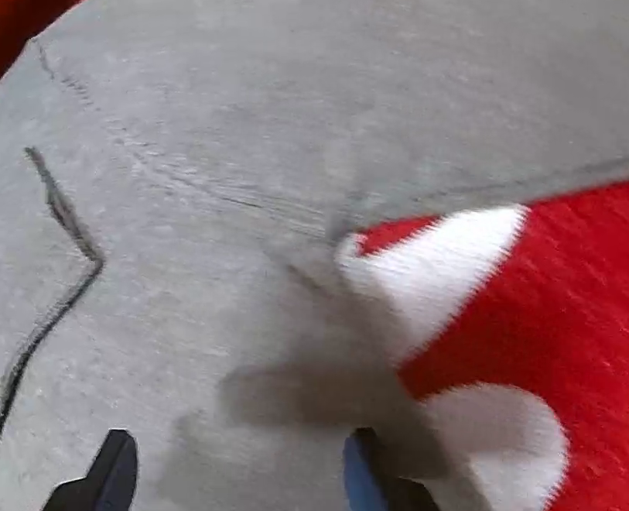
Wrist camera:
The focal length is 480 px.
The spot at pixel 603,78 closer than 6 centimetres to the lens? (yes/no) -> No
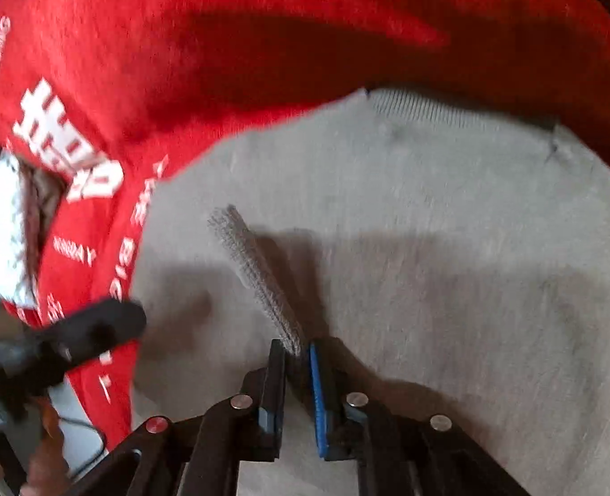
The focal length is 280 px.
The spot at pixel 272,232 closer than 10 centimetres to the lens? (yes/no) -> No
